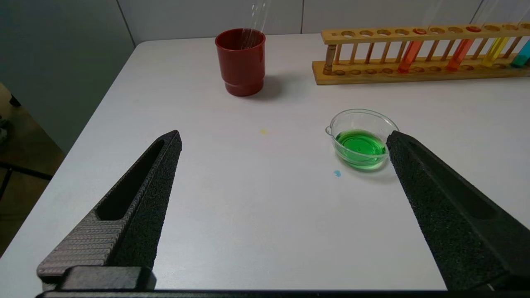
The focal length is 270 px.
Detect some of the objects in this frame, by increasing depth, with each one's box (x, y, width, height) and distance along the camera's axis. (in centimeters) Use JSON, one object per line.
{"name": "glass bowl", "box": [325, 109, 74, 61], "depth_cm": 39.2}
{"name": "red plastic cup", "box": [215, 29, 50, 67], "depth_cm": 44.1}
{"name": "test tube", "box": [398, 0, 45, 73], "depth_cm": 45.4}
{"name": "wooden test tube rack", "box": [313, 23, 217, 62], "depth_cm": 55.1}
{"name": "test tube", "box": [447, 0, 51, 71], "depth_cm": 62.6}

